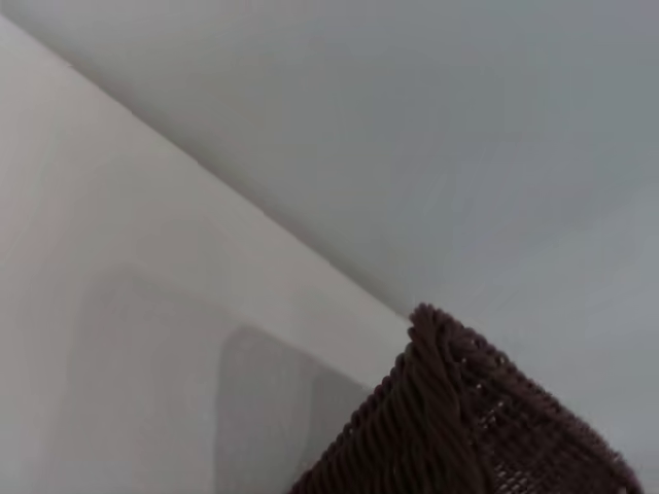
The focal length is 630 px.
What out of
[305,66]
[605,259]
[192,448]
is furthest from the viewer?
[605,259]

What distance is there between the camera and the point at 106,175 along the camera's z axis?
10.83 inches

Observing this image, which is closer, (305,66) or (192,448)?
(192,448)

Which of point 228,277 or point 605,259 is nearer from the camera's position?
point 228,277

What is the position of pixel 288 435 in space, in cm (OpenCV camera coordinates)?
(-1.6, 8.6, 29.1)

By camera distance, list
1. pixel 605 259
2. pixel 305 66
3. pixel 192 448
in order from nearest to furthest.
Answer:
1. pixel 192 448
2. pixel 305 66
3. pixel 605 259

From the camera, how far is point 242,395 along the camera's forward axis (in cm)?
27.7

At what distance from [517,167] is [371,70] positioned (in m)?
0.122

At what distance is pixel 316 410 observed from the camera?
31.9 centimetres

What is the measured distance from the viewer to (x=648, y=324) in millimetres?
553

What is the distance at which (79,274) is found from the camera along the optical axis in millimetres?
235

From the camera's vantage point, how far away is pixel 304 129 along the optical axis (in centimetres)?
35.9

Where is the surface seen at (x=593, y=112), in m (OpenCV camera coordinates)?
(0.157, -0.080, 0.368)

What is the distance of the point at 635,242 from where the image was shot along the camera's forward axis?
46.5cm

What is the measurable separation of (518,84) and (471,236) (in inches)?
4.90

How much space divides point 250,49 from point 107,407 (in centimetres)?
18.9

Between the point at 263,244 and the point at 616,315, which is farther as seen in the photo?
the point at 616,315

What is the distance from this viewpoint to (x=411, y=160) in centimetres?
38.4

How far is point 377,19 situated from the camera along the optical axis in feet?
1.026

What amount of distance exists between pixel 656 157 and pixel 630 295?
0.508ft

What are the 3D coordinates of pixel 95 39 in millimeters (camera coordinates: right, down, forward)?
(-109, -101, 303)

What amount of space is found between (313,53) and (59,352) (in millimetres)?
195

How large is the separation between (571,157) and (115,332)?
29.5 cm
